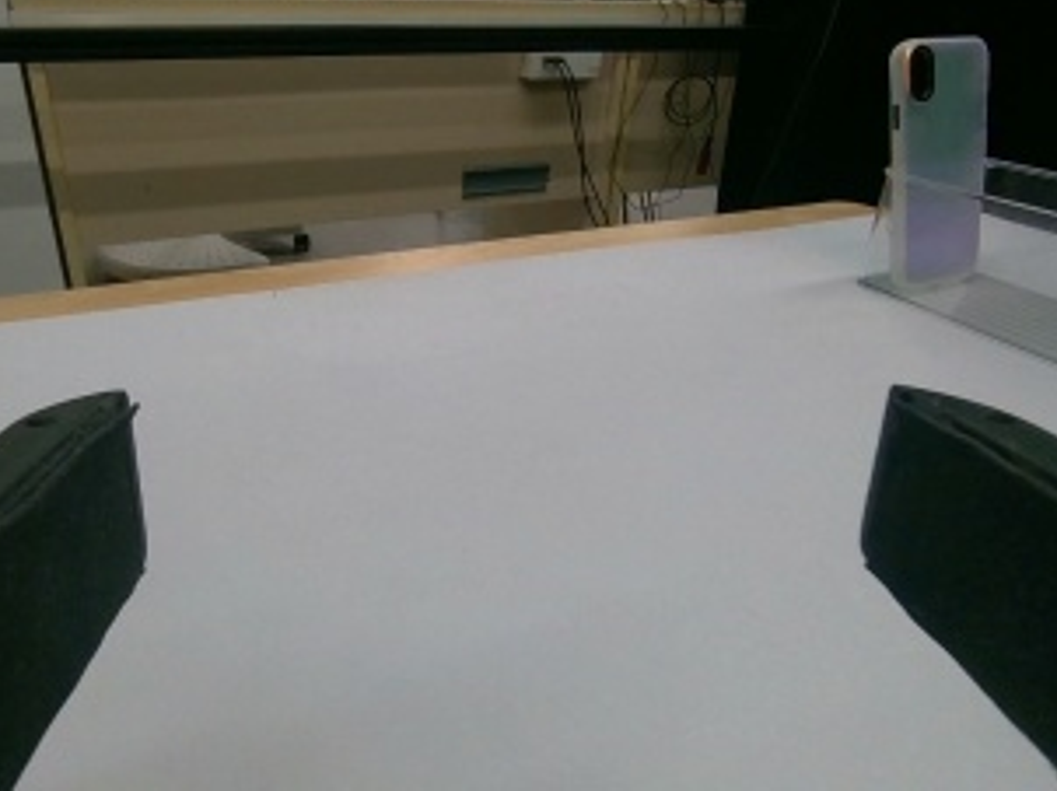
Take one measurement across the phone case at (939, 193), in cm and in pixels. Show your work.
Real size ≈ 14.4 cm
Endpoints: (939, 40), (939, 281)
Size in the image = 281 − 40 = 241 px
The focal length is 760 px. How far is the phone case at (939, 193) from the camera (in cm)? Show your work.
Distance = focal length × real size ÷ size in the image = 760 × 14.4 ÷ 241 = 45.4 cm
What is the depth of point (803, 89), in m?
1.459
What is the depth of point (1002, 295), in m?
0.409
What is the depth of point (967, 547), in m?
0.080
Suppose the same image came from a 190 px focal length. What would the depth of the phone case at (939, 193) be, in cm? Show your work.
Distance = focal length × real size ÷ size in the image = 190 × 14.4 ÷ 241 = 11.4 cm
